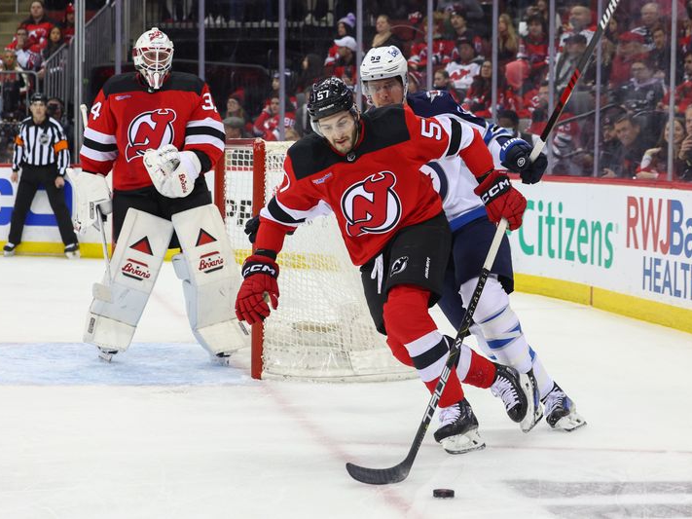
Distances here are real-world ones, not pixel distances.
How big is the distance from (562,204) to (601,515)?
27.0 feet

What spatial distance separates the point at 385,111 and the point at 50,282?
335 inches

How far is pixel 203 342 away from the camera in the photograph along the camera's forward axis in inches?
349

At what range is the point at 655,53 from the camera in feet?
49.3

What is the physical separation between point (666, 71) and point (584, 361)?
5747mm

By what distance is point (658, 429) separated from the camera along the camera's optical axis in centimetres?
678

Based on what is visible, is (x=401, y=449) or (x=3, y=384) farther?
(x=3, y=384)

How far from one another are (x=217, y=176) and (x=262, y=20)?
31.0 ft

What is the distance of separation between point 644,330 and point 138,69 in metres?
3.25

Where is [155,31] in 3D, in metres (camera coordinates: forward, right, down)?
(8.68, -0.71, -0.85)

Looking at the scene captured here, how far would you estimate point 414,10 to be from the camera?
18219mm

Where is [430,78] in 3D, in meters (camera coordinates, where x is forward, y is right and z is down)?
(18.14, 0.66, -1.41)

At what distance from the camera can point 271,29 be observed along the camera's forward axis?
61.8ft

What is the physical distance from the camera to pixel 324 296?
867 centimetres

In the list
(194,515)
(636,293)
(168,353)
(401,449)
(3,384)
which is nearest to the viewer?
(194,515)

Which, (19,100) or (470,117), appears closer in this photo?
(470,117)

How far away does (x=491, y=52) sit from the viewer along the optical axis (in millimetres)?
17923

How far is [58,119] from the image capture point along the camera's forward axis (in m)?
18.8

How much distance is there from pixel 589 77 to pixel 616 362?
23.0 ft

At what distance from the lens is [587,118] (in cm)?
1588

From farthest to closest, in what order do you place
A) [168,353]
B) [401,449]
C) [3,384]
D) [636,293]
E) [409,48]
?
[409,48]
[636,293]
[168,353]
[3,384]
[401,449]

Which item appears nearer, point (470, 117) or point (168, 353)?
point (470, 117)

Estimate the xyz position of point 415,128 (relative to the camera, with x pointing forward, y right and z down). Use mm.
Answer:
(5992, 178, -338)
